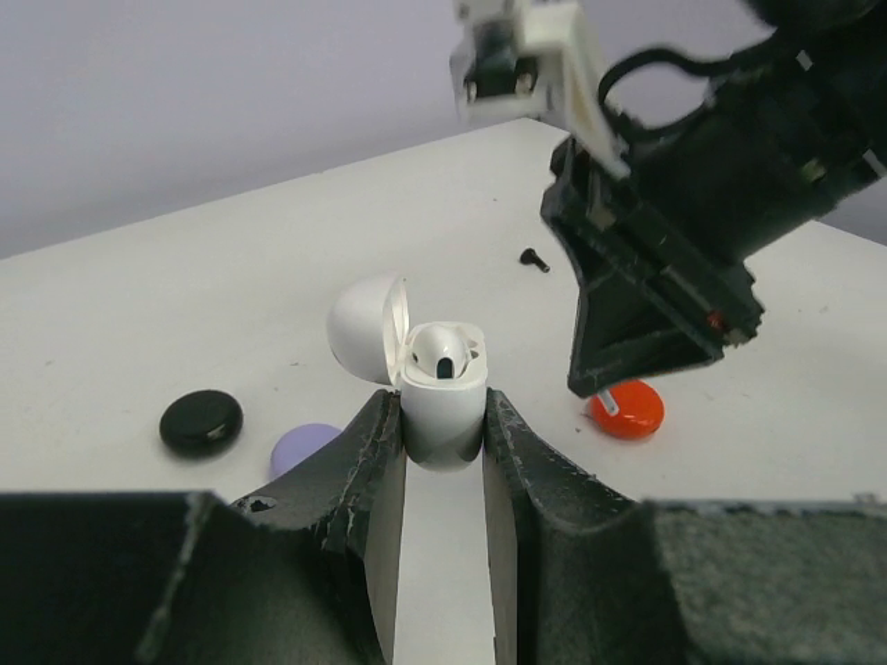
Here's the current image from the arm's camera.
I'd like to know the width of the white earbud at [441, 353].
1.3 centimeters
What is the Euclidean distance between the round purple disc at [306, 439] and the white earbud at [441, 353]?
22.2 centimeters
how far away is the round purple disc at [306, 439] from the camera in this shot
32.5 centimeters
